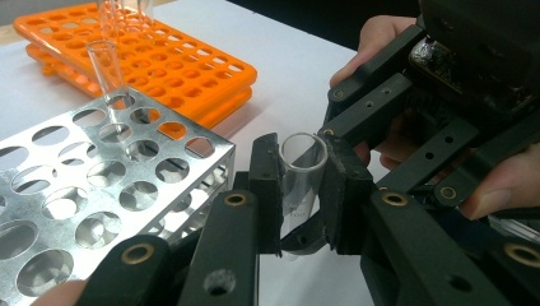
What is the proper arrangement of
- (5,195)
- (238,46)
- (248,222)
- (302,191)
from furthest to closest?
(238,46) > (5,195) > (302,191) > (248,222)

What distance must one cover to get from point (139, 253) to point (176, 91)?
0.212 metres

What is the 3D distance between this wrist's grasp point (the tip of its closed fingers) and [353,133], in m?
0.032

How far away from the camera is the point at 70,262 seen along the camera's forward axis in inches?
4.55

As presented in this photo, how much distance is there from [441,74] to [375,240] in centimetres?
8.1

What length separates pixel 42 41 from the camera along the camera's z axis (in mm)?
274

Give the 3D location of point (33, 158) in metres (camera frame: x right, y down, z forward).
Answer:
(-0.127, 0.003, 0.147)

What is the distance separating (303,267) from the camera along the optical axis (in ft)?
0.671

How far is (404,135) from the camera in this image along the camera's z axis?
166 mm

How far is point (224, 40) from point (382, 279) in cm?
44.3

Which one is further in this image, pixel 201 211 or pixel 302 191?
pixel 201 211

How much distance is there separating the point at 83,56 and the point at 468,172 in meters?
0.323

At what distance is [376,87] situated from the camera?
0.131 meters

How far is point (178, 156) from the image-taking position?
0.164 meters

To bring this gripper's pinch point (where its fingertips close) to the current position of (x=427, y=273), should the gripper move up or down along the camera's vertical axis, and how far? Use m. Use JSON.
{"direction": "down", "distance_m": 0.019}

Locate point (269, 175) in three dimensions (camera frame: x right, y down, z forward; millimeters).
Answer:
(0, 6, 77)

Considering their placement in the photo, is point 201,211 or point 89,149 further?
point 201,211

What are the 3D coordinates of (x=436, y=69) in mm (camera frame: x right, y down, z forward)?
(69, -35, 114)

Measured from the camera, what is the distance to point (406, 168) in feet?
0.353

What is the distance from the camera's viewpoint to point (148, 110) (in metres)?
0.191

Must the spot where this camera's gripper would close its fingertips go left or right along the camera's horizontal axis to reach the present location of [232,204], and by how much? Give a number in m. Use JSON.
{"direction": "left", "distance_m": 0.019}

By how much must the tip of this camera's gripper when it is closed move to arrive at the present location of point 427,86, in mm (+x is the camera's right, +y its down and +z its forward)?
(59, -31, 9)

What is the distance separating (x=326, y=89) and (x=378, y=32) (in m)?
0.243

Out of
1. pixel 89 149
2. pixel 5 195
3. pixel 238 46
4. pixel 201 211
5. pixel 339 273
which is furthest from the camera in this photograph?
pixel 238 46

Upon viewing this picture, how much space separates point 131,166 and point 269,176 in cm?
10.9

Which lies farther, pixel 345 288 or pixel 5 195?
pixel 345 288

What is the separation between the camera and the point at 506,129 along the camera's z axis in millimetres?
102
